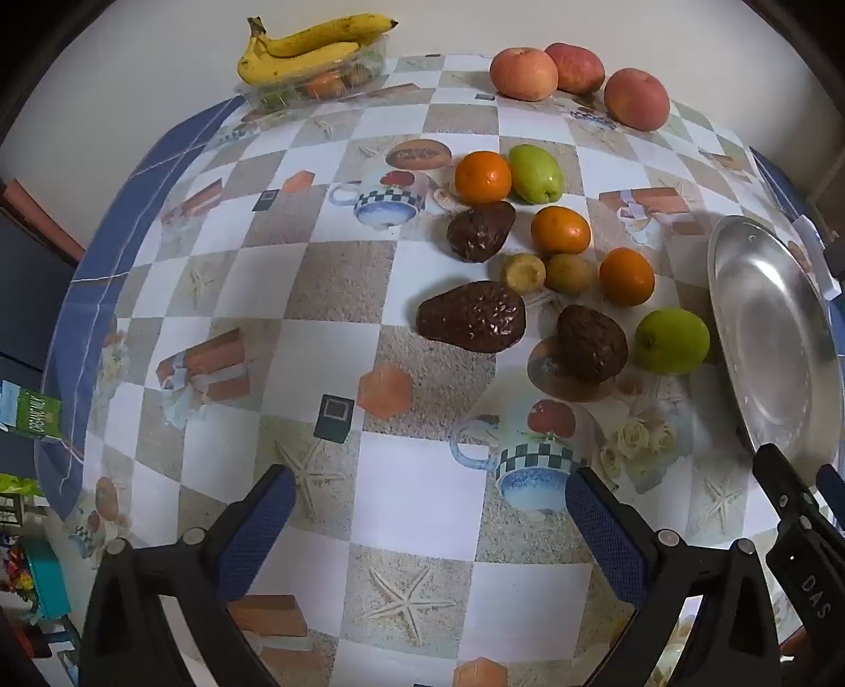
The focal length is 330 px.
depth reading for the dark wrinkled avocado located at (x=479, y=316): 6 inches
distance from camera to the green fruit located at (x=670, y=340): 5 inches
